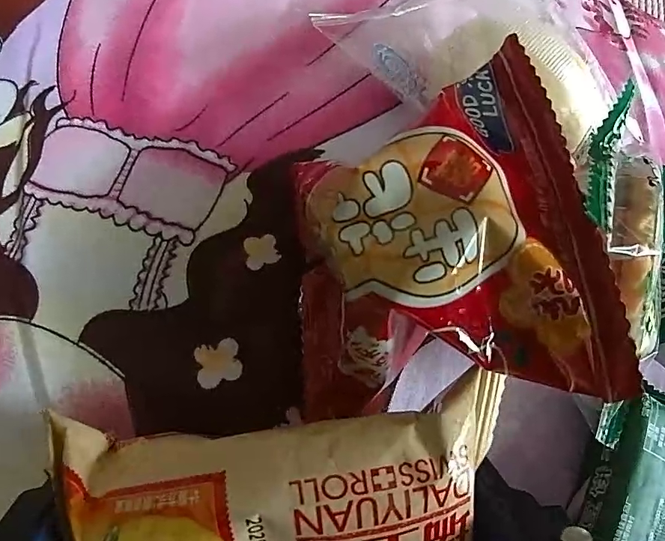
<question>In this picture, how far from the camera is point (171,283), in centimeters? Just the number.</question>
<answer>11</answer>
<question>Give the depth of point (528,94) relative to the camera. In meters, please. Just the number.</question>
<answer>0.09</answer>
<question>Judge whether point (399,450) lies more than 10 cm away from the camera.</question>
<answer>no</answer>
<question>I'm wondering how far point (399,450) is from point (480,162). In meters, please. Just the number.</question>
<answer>0.05</answer>
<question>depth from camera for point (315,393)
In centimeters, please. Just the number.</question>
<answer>11</answer>
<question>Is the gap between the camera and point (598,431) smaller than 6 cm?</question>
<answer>no</answer>
